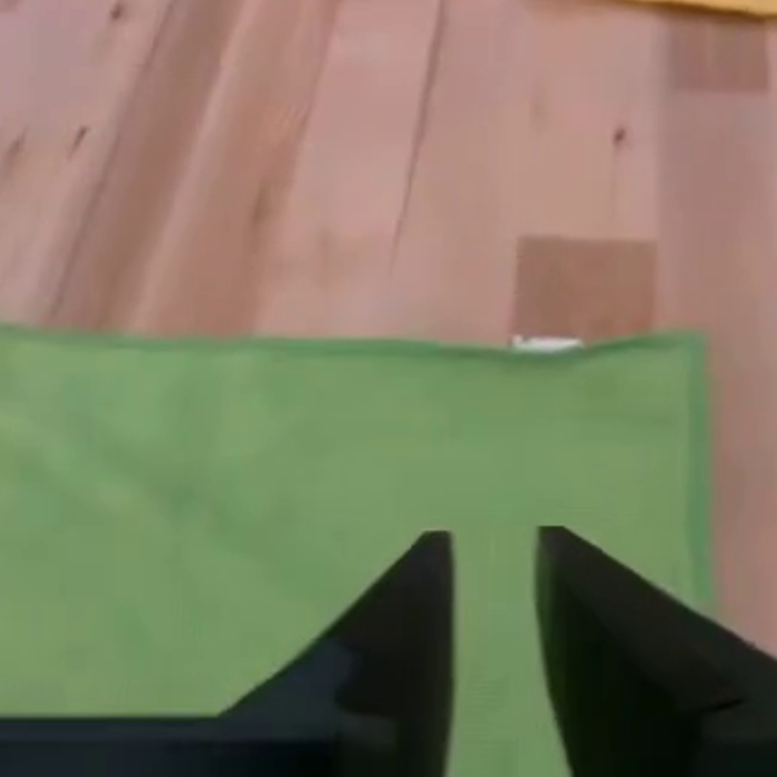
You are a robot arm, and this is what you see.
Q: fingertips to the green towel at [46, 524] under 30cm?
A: yes
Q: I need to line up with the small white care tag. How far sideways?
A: 2.7cm right
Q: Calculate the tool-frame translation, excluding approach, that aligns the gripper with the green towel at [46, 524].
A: 12.5cm left and 5.4cm down
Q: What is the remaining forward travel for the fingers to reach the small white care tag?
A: 15.2cm
